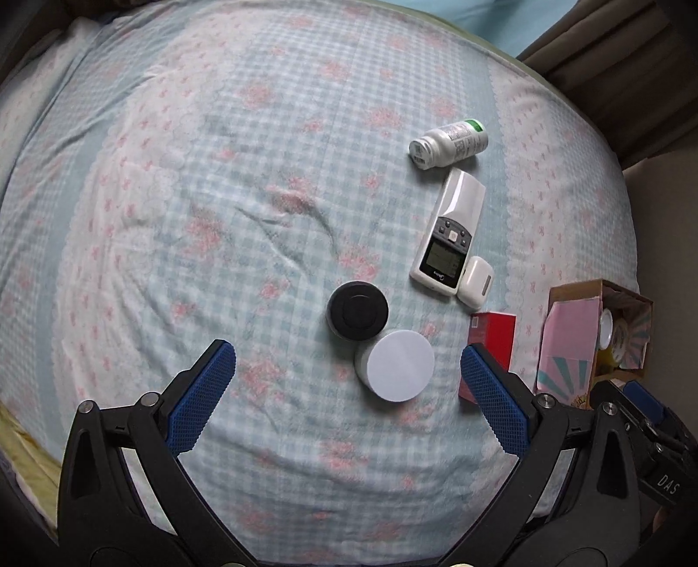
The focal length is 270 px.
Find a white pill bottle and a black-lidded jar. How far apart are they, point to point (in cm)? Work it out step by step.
White pill bottle: at (449, 143), depth: about 27.6 cm
Black-lidded jar: at (358, 311), depth: about 22.6 cm
Gap across the image: about 21.2 cm
Depth gap = 27.6 - 22.6 = 5.0 cm
Distance = sqrt(gap across the image^2 + depth gap^2) = sqrt(21.2^2 + 5.0^2) = 21.8 cm
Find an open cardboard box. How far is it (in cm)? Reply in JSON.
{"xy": [567, 300], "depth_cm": 28.4}
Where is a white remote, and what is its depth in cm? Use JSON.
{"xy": [449, 230], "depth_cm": 28.8}
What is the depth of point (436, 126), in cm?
32.5
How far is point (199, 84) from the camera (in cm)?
27.1
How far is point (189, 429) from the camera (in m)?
0.065
